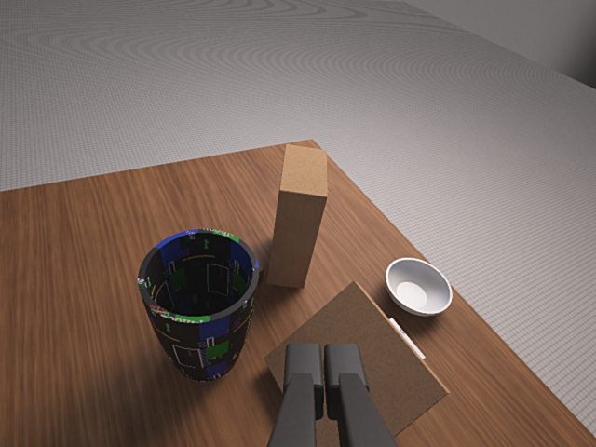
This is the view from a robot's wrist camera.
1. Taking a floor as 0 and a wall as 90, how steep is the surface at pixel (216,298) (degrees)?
roughly 83 degrees
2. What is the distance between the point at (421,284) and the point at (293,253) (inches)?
roughly 7.6 in
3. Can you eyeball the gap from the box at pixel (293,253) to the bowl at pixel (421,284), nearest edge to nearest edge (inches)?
roughly 4.0 in
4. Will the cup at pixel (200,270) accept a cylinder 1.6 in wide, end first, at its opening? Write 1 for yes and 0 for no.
1
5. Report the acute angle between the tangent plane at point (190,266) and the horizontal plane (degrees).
roughly 87 degrees
